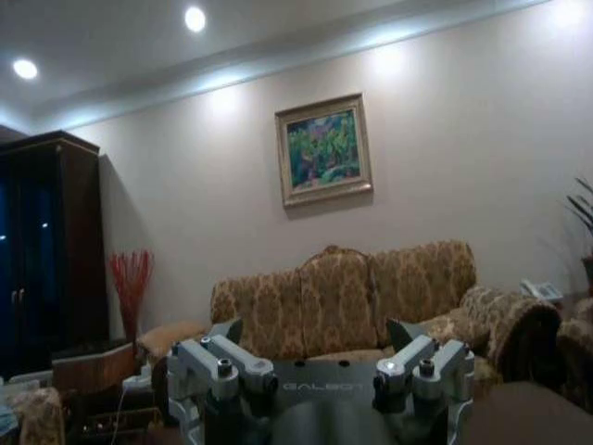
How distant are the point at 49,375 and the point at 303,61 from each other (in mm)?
2810

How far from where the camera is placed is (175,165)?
2.897 m

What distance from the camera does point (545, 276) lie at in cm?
237.8

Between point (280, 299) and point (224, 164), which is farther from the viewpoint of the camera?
point (224, 164)

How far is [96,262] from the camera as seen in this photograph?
9.252ft

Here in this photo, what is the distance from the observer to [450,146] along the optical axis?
2550mm

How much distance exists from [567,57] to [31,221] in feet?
15.175

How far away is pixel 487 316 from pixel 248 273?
6.050 ft

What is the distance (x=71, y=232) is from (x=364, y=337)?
2555mm

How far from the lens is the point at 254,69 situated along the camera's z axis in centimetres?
283.1

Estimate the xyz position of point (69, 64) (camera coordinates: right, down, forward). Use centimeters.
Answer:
(-203.7, -108.1, 264.3)

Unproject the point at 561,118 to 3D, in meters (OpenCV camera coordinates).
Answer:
(2.148, -0.668, 2.436)

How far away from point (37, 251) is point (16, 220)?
30.0 cm

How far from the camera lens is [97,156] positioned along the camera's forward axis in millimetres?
2964

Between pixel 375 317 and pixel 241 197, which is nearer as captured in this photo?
pixel 375 317

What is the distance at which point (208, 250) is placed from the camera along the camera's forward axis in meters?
2.793

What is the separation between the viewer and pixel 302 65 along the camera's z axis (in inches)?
109.38

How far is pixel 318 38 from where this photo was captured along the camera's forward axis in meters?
2.730

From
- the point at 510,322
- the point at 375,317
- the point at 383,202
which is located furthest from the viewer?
the point at 383,202

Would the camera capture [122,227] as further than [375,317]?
Yes

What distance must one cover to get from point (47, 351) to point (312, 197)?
244.0 centimetres

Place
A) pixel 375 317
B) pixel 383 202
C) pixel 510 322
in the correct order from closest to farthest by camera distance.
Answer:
pixel 510 322, pixel 375 317, pixel 383 202

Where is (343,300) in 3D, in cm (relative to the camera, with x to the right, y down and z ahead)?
(33.4, 41.6, 227.7)
